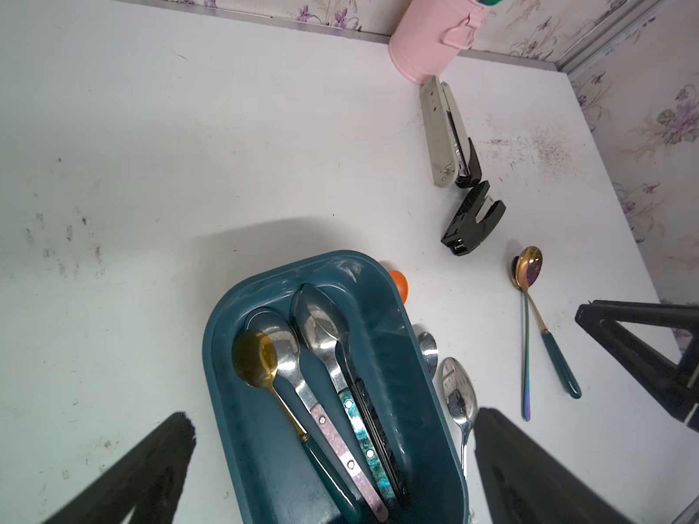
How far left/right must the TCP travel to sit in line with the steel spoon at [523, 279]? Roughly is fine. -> right 256 millimetres
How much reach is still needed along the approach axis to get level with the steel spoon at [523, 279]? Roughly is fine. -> approximately 286 millimetres
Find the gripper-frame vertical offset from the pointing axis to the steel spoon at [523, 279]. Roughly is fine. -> down 118 millimetres
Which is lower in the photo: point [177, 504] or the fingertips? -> point [177, 504]
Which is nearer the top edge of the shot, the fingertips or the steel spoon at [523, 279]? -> the steel spoon at [523, 279]
